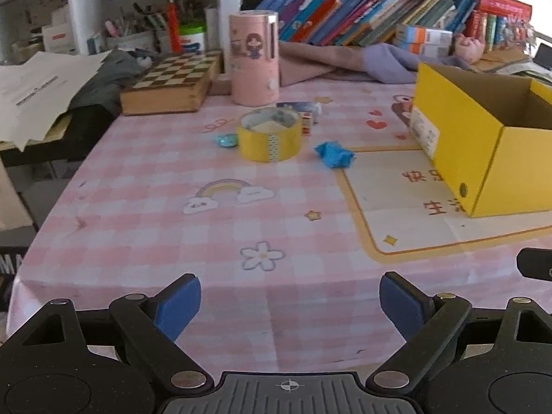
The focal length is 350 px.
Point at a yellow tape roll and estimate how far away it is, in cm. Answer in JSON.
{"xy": [267, 133], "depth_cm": 41.9}
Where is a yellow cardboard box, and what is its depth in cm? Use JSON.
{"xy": [510, 146], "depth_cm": 30.0}
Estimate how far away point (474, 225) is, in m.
0.349
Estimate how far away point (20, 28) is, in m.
0.811
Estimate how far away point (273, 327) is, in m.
0.320
